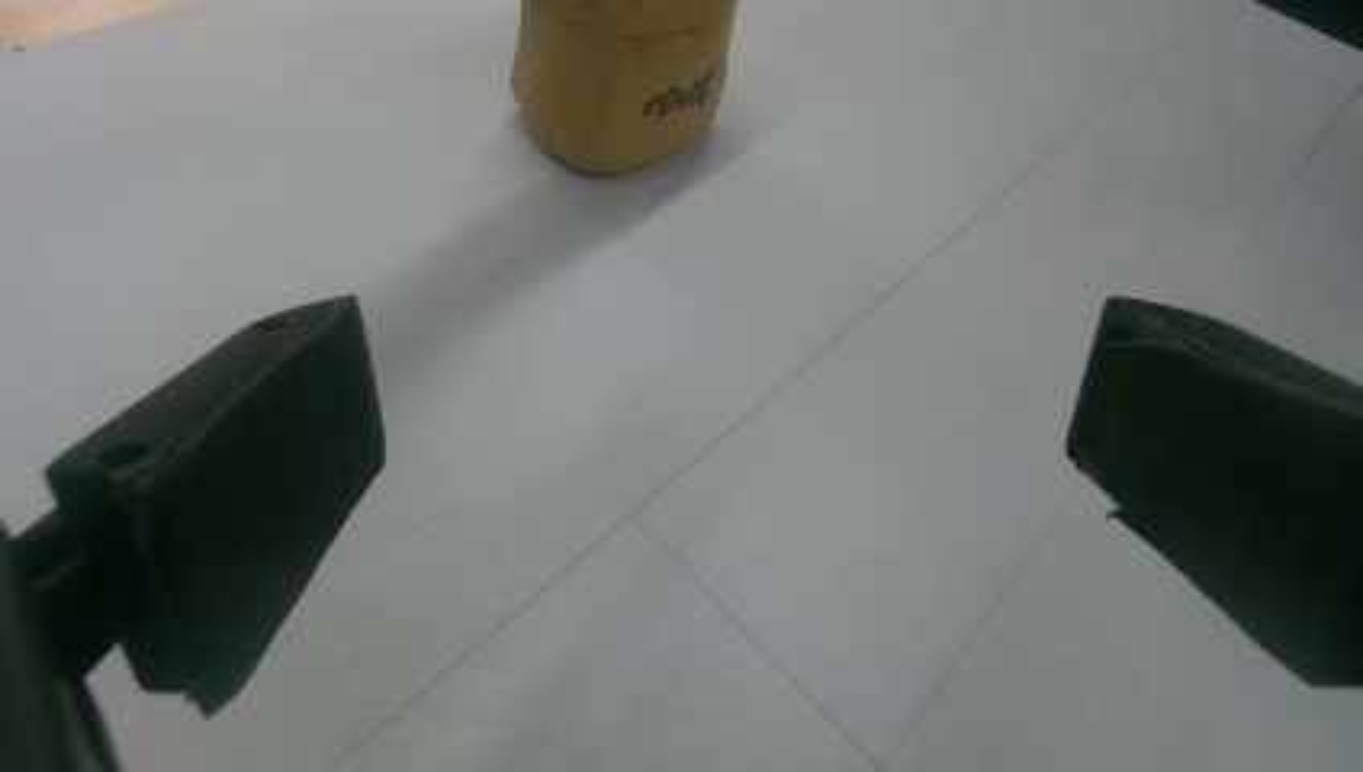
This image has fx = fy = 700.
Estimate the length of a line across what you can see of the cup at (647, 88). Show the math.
Actual size ≈ 8.0 cm
Edge pixels: (512, 88), (721, 88)
Size in pixels = 721 - 512 = 209 px
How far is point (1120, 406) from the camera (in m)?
0.08
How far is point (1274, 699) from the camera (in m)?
0.20
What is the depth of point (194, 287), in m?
0.22
